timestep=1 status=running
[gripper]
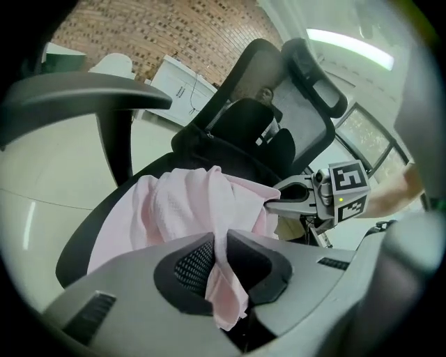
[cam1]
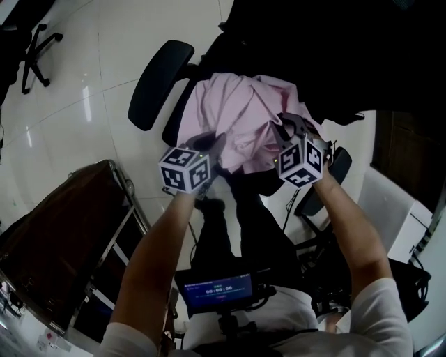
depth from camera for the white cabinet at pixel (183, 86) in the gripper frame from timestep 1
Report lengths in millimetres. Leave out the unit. 903
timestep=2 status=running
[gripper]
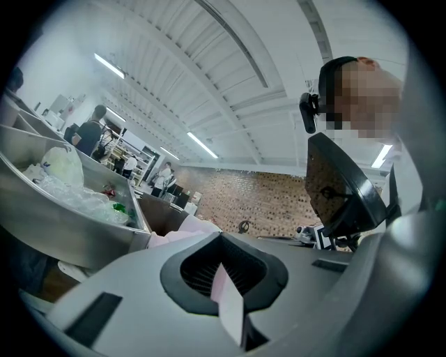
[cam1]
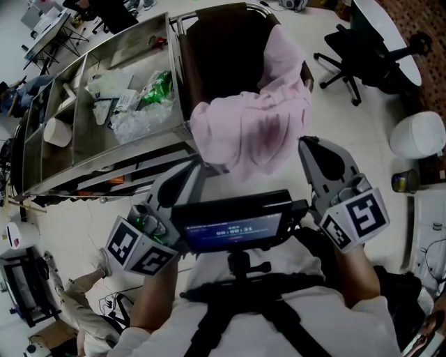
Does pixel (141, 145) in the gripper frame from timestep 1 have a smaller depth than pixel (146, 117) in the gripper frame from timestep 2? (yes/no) Yes
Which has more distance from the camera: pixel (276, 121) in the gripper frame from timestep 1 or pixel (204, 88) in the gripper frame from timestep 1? pixel (204, 88) in the gripper frame from timestep 1
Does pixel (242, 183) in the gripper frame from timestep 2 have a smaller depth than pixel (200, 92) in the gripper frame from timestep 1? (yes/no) No
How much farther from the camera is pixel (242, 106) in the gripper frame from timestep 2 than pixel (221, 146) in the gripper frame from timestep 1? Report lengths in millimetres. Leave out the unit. 1407
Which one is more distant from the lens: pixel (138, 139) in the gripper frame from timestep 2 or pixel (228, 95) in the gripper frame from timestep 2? pixel (138, 139) in the gripper frame from timestep 2
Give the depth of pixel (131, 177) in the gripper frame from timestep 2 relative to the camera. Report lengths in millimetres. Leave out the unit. 3827
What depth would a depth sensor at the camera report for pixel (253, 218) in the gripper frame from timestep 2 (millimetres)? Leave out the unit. 2258
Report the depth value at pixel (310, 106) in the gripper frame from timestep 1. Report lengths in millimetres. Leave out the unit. 285
